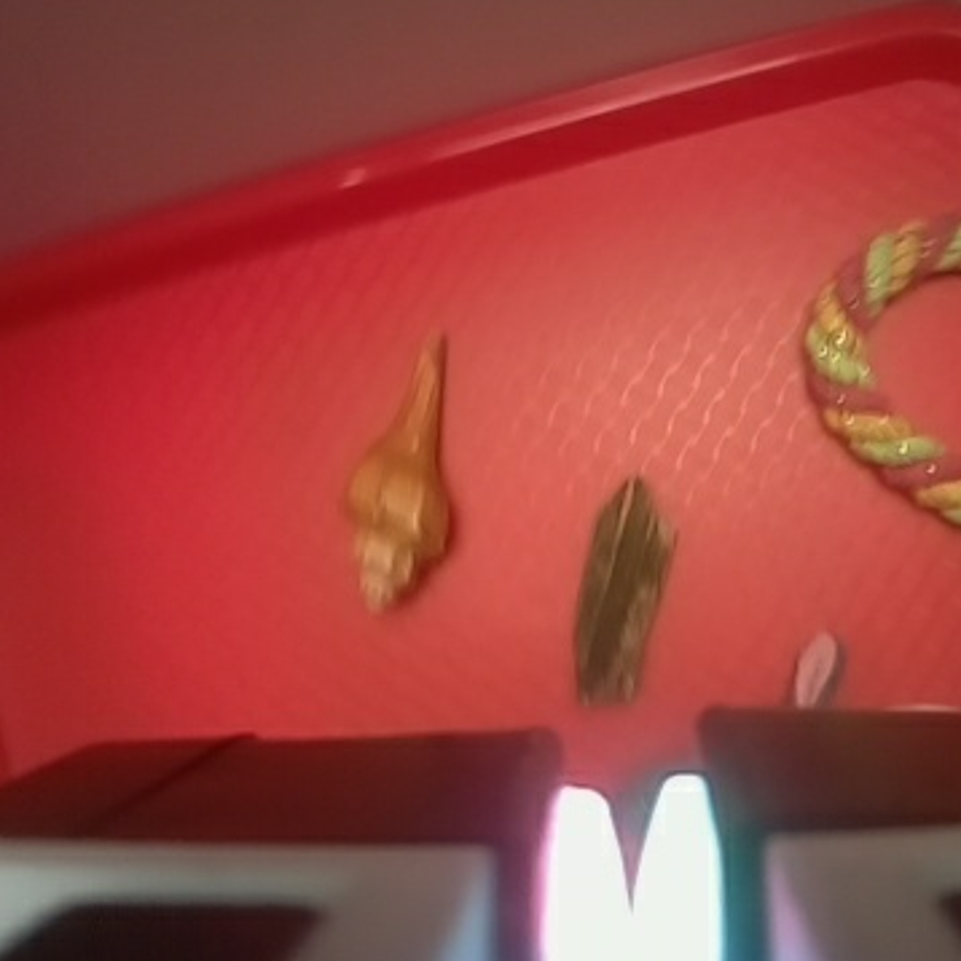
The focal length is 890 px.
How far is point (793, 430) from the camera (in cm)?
26.9
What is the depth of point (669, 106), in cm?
26.5
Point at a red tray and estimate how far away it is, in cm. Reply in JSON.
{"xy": [127, 420], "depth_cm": 28.8}
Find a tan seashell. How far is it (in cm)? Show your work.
Position in the image: (395, 495)
Edge pixels: (352, 475), (437, 472)
Size in the image = √((437 - 352)² + (475 - 472)²) = 85 px
Physical size ≈ 2.5 cm
Distance from the camera = focal length × physical size / size in the image = 890 × 2.5 / 85 = 26.2 cm
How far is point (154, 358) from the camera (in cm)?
28.8
